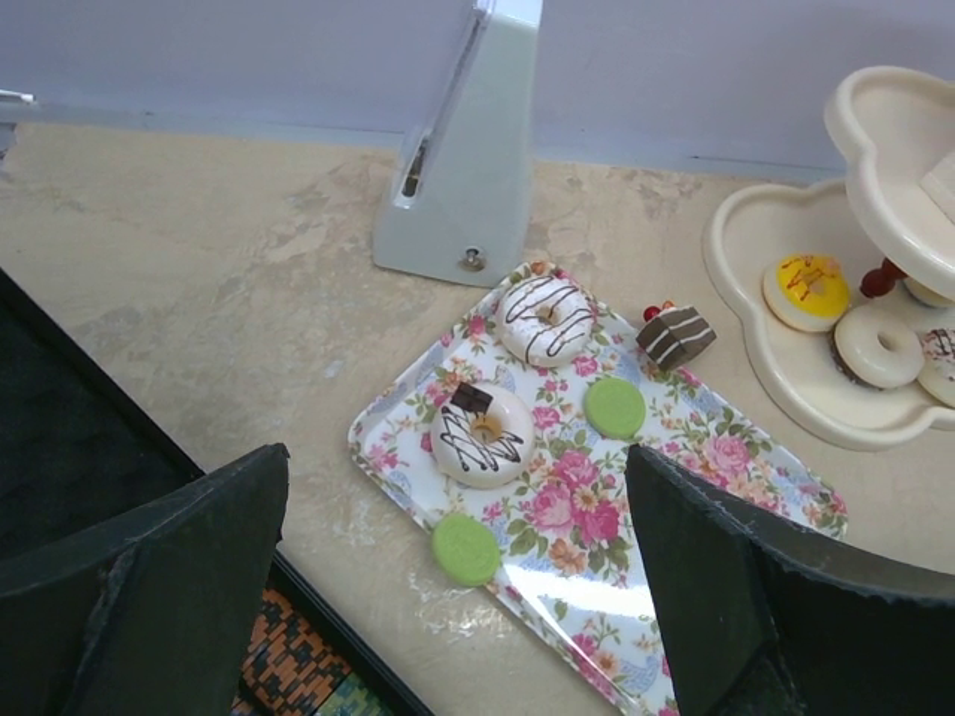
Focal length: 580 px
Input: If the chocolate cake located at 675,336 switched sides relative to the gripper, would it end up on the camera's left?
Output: Yes
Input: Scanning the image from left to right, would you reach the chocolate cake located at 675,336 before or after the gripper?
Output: After
